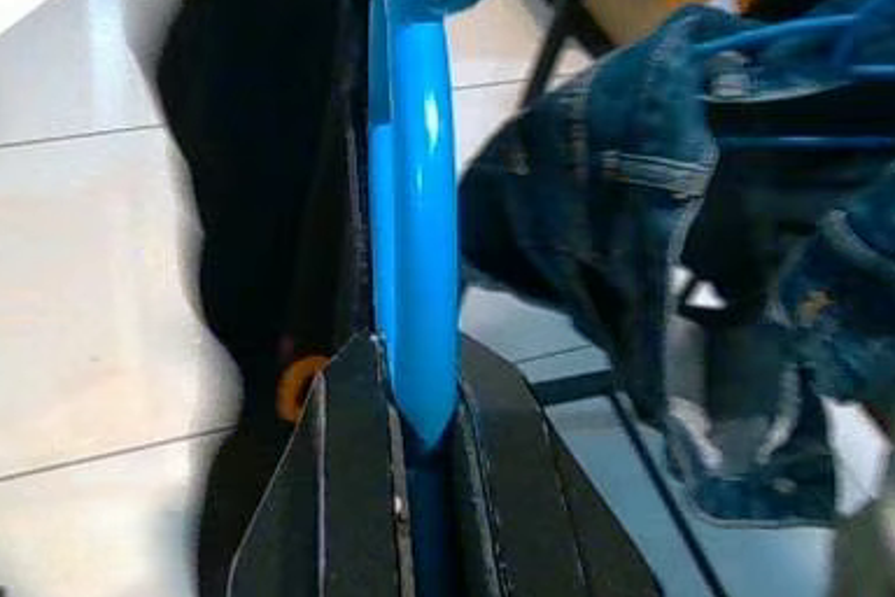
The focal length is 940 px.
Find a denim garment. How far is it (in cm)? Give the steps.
Location: (861, 248)
Edges: (748, 21), (835, 395)
Size in the image = √((835 − 748)² + (395 − 21)²) = 384 px
True size ≈ 18.4 cm
Distance from the camera = focal length × true size ÷ size in the image = 940 × 18.4 ÷ 384 = 45.0 cm
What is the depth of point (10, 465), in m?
1.044
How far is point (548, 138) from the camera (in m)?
0.478
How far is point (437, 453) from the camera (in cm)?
8.3
